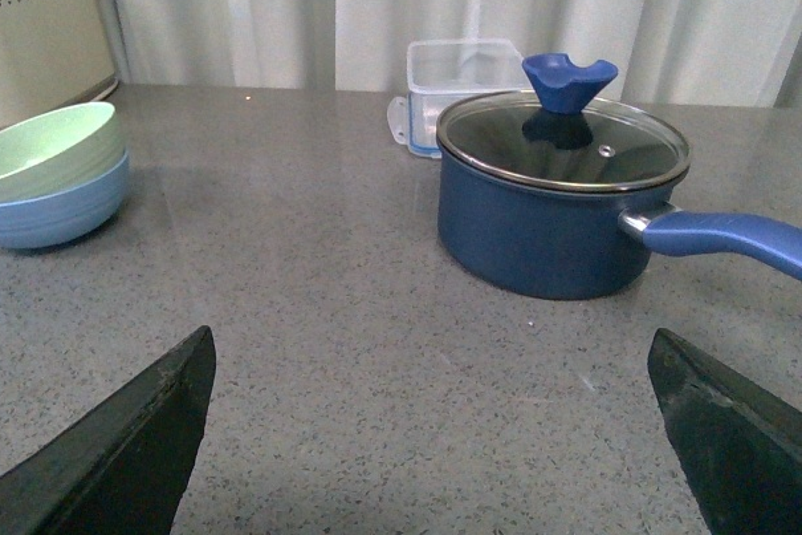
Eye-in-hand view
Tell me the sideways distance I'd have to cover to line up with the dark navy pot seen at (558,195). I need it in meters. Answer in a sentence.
The lateral move that lines the hand up with the dark navy pot seen at (558,195) is 0.093 meters to the right.
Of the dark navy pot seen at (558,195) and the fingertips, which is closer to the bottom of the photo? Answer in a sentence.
The fingertips are nearer the bottom of the photo than the dark navy pot seen at (558,195).
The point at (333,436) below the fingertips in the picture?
Yes.
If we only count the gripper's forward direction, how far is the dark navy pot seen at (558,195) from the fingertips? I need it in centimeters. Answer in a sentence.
The along-axis distance from the fingertips to the dark navy pot seen at (558,195) works out to 19.0 centimeters.
